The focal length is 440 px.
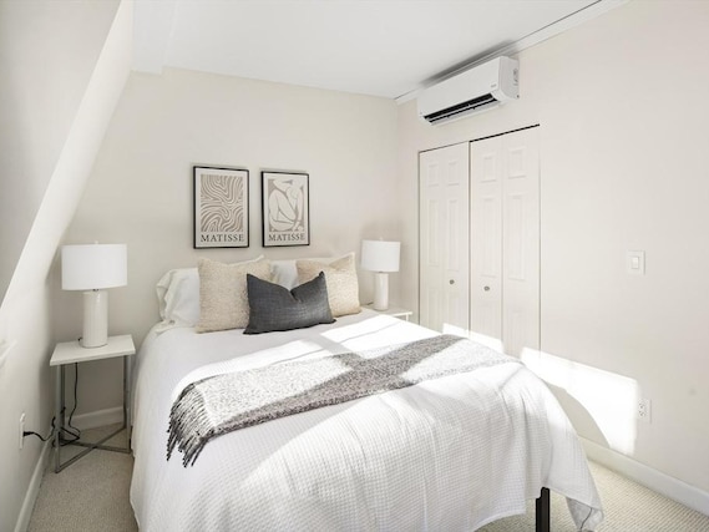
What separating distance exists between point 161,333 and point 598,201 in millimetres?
2701

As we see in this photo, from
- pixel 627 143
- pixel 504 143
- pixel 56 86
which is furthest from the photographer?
pixel 504 143

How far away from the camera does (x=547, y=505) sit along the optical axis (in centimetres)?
183

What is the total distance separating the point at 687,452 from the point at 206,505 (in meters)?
2.23

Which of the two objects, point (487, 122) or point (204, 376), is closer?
point (204, 376)

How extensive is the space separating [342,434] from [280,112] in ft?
9.25

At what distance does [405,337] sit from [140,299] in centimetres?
188

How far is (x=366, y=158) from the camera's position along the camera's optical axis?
157 inches

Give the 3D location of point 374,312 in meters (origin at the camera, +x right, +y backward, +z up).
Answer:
(0.15, -3.37, -0.35)

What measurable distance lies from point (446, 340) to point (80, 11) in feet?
6.86

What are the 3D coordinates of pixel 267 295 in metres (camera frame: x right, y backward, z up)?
(-0.53, -2.70, -0.18)

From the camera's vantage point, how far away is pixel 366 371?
1.89 meters

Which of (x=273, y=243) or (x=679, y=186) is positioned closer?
(x=679, y=186)

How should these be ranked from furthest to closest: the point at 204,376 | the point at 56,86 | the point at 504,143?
the point at 504,143, the point at 204,376, the point at 56,86

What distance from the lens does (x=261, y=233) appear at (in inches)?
137

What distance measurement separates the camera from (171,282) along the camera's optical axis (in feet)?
9.94

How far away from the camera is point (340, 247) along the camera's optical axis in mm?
3880

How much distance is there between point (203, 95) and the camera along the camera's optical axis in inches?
128

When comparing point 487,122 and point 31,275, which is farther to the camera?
point 487,122

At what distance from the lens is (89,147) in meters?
2.36

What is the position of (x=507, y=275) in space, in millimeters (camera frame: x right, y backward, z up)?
(1053, -3069, -69)

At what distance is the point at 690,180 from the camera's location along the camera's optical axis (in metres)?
2.11

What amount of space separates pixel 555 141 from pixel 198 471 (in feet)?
8.54
